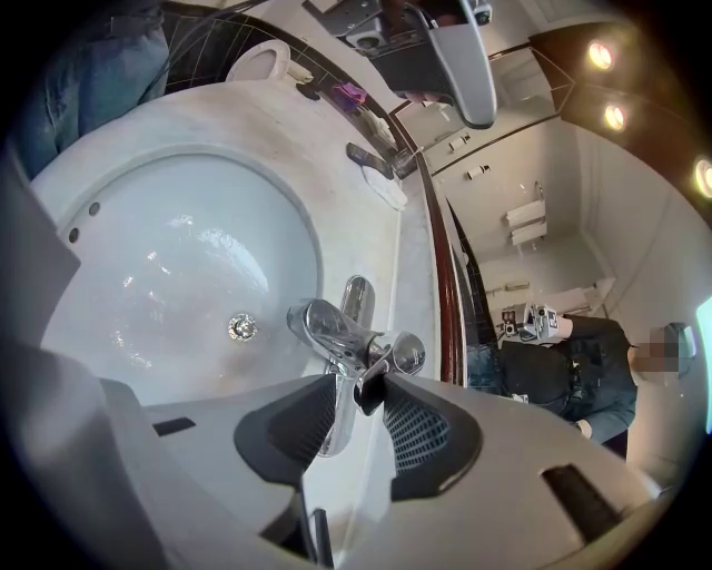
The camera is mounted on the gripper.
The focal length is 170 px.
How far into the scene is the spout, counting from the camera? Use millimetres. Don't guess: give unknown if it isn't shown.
110 millimeters
